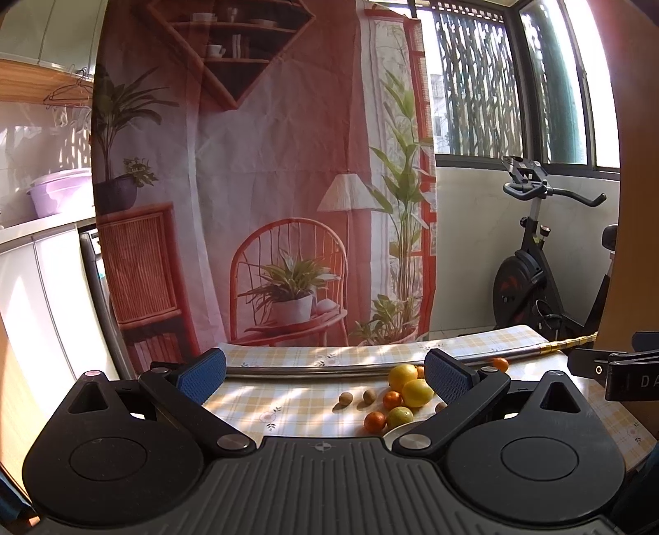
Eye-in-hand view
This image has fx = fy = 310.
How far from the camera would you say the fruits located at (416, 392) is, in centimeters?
51.7
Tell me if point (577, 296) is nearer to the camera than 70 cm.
nope
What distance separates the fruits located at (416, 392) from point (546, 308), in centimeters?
82.2
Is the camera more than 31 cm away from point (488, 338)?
yep
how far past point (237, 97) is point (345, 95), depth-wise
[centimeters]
17.0
